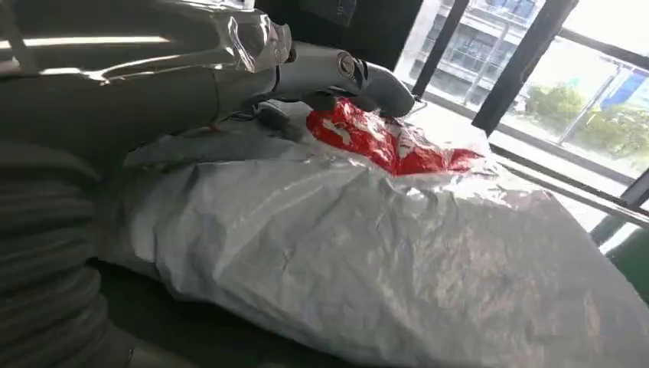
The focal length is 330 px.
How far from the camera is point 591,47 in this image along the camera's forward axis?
166.7 centimetres

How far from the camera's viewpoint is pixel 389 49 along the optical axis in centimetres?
25.8

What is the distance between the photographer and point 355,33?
26.2 centimetres

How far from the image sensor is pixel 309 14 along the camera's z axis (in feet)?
0.880
